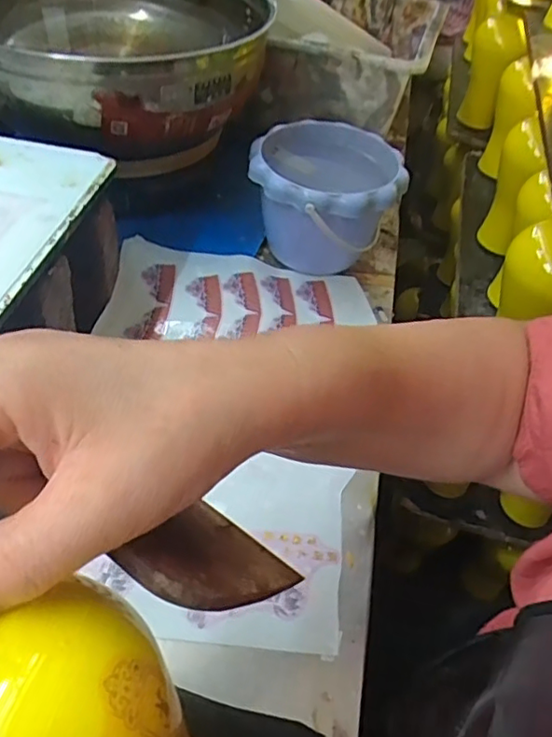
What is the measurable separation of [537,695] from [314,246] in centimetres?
46.0

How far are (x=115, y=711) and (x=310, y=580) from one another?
0.888 feet

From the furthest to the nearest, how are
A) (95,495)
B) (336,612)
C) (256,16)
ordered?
(256,16)
(336,612)
(95,495)

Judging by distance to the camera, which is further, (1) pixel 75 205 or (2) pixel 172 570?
(1) pixel 75 205

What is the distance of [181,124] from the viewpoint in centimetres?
56.4

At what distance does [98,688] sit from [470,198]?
94.1 centimetres

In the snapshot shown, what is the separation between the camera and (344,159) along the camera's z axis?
26.87 inches

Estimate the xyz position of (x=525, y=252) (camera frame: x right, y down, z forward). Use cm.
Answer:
(24.5, -11.4, 58.7)

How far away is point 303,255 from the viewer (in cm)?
64.0

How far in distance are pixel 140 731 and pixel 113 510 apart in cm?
6.1

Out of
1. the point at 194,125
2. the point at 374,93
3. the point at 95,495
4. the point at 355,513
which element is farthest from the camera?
the point at 374,93

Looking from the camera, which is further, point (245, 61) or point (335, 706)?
point (245, 61)

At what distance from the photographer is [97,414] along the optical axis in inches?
6.70

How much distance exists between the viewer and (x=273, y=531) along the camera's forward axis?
43.7 cm

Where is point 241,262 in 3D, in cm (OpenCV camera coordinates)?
(-3.7, -11.5, 64.5)

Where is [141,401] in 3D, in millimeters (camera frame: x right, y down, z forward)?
(-39, 10, 173)

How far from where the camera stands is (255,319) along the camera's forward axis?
59.0cm

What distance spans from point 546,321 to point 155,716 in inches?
10.43

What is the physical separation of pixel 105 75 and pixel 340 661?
1.672ft

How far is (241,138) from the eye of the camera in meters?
0.849

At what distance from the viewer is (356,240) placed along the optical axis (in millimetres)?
606

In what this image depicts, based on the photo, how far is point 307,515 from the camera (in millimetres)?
448

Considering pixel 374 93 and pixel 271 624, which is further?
pixel 374 93
